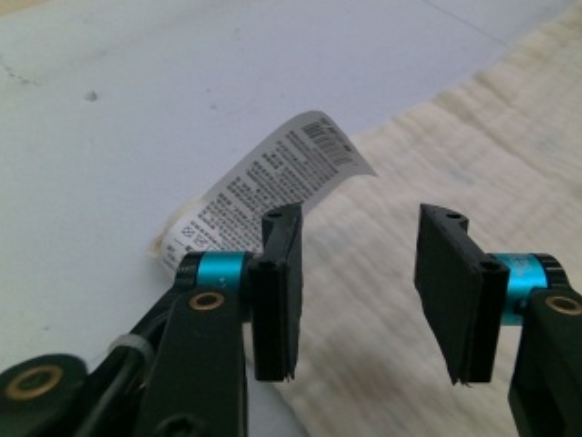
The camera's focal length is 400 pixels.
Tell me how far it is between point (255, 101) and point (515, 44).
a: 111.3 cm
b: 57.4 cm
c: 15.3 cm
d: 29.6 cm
c
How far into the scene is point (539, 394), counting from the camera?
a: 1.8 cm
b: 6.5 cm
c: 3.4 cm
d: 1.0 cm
b
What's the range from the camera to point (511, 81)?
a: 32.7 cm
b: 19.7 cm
b
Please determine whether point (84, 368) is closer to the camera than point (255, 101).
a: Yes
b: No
a
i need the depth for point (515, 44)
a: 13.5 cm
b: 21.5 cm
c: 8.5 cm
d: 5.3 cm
b
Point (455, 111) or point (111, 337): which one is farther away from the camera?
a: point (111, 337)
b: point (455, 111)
b
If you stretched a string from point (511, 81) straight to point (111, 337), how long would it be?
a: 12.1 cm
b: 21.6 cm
b
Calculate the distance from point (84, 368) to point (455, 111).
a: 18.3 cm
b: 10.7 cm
a
